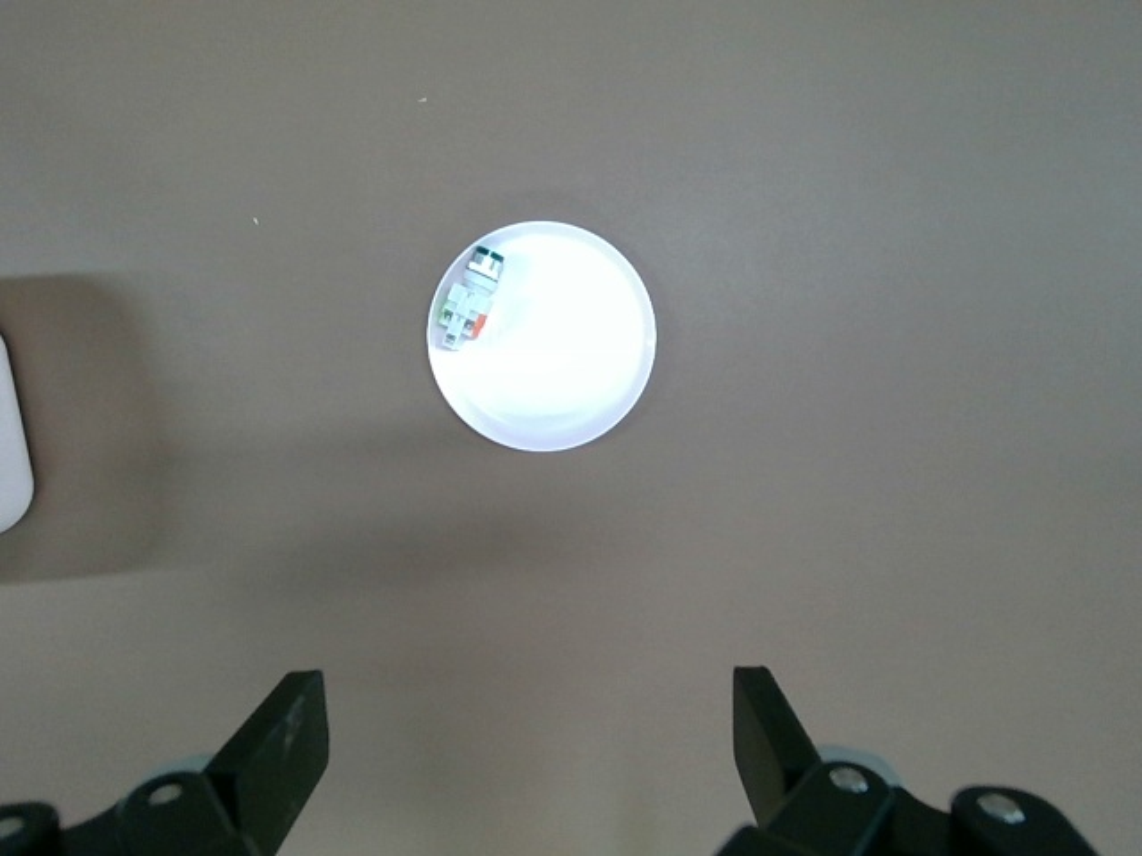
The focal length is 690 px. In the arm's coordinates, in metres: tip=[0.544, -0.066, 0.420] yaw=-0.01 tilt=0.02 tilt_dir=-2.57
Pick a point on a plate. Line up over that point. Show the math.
Plate: at (557, 366)
Spot straight below the gripper: (567, 439)
Gap right in the picture ≈ -0.008 m
Gap up in the picture ≈ 0.060 m
Picture right, in the arm's axes = (cos(yaw), sin(yaw)) = (cos(-0.01), sin(-0.01)) = (1.000, -0.010)
Picture up, in the arm's axes = (-sin(yaw), cos(yaw)) = (0.010, 1.000)
Move = gap right * picture right + gap up * picture up = -0.008 * (1.000, -0.010) + 0.060 * (0.010, 1.000) = (-0.007, 0.060) m
New position = tip + move = (0.544, -0.066) + (-0.007, 0.060) = (0.537, -0.006) m
Length of the move = sqrt((-0.007)^2 + 0.060^2) = 0.060 m
Lined up to begin with (within 0.02 m)? 0.060 >= 0.02, so no
